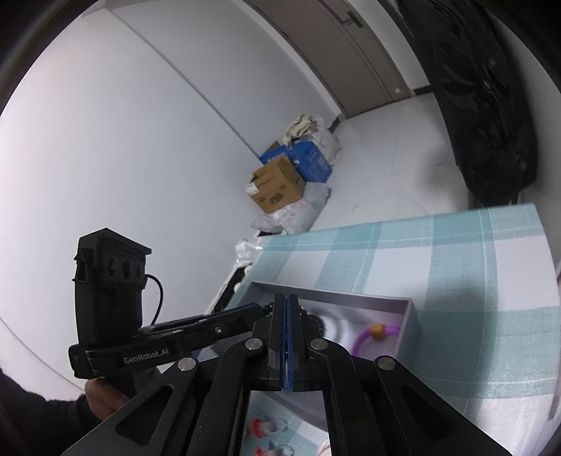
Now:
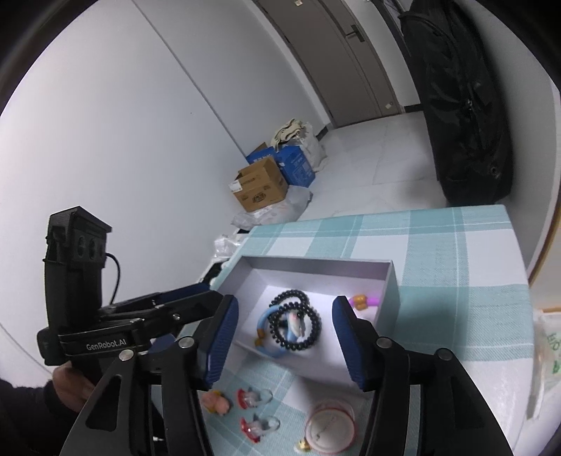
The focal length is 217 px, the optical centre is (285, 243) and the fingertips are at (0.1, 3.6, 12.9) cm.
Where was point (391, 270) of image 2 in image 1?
[410, 305]
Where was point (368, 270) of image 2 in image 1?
[385, 305]
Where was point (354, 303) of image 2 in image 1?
[371, 334]
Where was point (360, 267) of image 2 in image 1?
[376, 302]
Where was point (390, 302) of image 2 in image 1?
[410, 336]
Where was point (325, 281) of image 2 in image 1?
[342, 310]
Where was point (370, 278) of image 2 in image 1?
[388, 311]
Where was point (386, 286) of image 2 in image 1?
[405, 320]
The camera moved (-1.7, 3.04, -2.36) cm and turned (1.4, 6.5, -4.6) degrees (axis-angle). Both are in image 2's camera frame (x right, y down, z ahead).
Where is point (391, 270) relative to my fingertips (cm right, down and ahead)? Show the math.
Match in image 1: (410, 305)
Lens distortion: too large to triangulate
Depth ≈ 14.4 cm
Right of the camera ≈ 7.7 cm
Down from the camera ≈ 1.9 cm
From the fingertips = (right, down, depth) − fingertips = (7.7, 1.9, 14.4) − (0.1, 3.6, 12.9) = (7.6, -1.7, 1.5) cm
Is that point where the fingertips would close? no
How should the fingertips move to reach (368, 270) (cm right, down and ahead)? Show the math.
Match in image 1: (385, 305)
Lens distortion: too large to triangulate
Depth ≈ 16.8 cm
Right of the camera ≈ 6.8 cm
Down from the camera ≈ 2.2 cm
From the fingertips = (right, down, depth) − fingertips = (6.8, 2.2, 16.8) − (0.1, 3.6, 12.9) = (6.7, -1.4, 3.9) cm
Is that point where the fingertips would close? no
